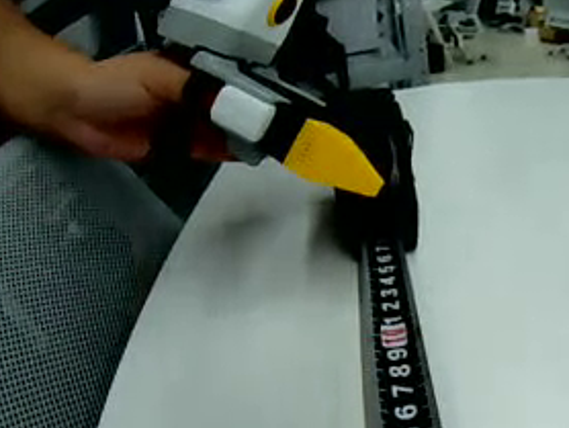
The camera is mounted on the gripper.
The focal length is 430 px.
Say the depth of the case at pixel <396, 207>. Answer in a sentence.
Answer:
By my estimate, the case at pixel <396, 207> is 22.2 cm from the camera.
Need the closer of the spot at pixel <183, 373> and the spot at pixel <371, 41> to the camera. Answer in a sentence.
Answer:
In the depth comparison of the spot at pixel <183, 373> and the spot at pixel <371, 41>, the closer one is the spot at pixel <183, 373>.
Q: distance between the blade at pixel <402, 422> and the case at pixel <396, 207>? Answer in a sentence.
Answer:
Between the blade at pixel <402, 422> and the case at pixel <396, 207>, the distance is 12.3 cm.
